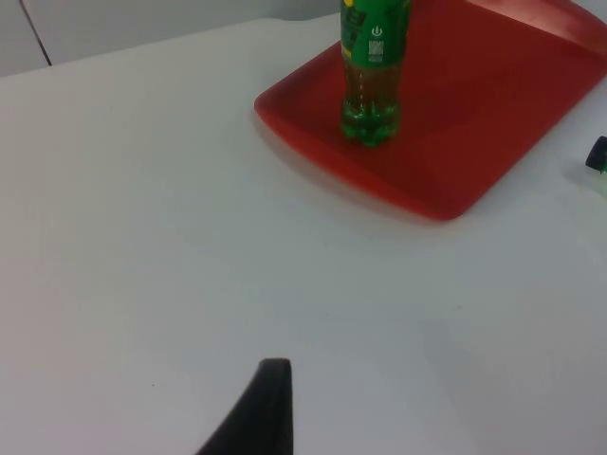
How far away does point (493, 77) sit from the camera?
63.9 cm

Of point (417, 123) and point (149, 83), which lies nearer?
point (417, 123)

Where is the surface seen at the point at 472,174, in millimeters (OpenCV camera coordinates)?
(155, -59, 546)

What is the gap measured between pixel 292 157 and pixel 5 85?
1.195 feet

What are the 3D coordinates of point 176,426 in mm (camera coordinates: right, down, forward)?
(-91, 132, 410)

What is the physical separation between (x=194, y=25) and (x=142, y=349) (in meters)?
0.44

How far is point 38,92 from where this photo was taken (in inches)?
26.37

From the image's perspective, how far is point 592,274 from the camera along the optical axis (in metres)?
0.47

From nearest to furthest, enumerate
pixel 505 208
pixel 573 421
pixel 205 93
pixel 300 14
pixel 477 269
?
pixel 573 421 < pixel 477 269 < pixel 505 208 < pixel 205 93 < pixel 300 14

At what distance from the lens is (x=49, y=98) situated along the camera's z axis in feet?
2.17

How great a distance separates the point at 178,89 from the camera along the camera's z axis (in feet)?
2.17

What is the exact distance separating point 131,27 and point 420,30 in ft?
1.13

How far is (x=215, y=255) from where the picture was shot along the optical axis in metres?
0.51

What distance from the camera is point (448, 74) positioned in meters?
0.65

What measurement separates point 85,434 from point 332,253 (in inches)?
9.19

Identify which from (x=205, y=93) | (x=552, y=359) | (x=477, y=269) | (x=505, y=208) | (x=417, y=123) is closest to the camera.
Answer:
(x=552, y=359)

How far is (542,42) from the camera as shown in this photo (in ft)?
2.22

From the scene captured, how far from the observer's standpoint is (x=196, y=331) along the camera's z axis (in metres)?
0.46

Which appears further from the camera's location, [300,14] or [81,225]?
[300,14]

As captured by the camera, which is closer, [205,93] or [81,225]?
[81,225]

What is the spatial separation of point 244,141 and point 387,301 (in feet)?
0.78

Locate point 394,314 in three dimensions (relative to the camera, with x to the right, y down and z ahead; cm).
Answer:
(6.9, 6.0, 45.8)

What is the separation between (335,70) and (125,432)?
0.44 m
